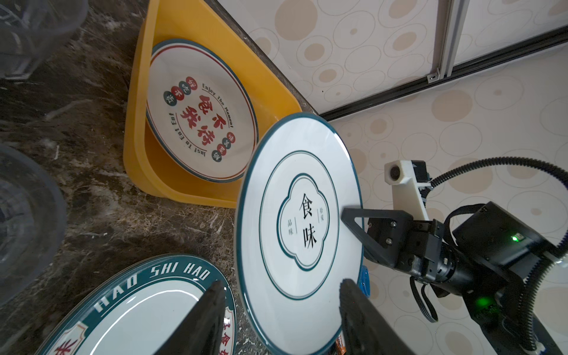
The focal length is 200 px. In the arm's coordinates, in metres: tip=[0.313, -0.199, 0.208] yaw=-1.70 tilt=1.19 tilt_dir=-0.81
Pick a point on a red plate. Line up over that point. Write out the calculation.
Red plate: at (201, 113)
Where the gripper would land: (119, 274)
Gap right in the image ≈ 0.061 m
Gap up in the image ≈ 0.200 m
Image right, in the arm's axes = (cos(yaw), sin(yaw)) = (cos(-1.70), sin(-1.70)) = (-0.129, -0.992)
Image up, in the arm's axes = (-sin(yaw), cos(yaw)) = (0.992, -0.129)
Move = gap right × image right + gap up × image up = 0.061 × (-0.129, -0.992) + 0.200 × (0.992, -0.129) = (0.191, -0.086) m
Goal = tip + move = (0.313, -0.199) + (0.191, -0.086) = (0.504, -0.285) m
Distance to move = √(0.191² + (-0.086)²) = 0.209 m
Lined up to begin with (within 0.02 m)? 0.209 ≥ 0.02, so no
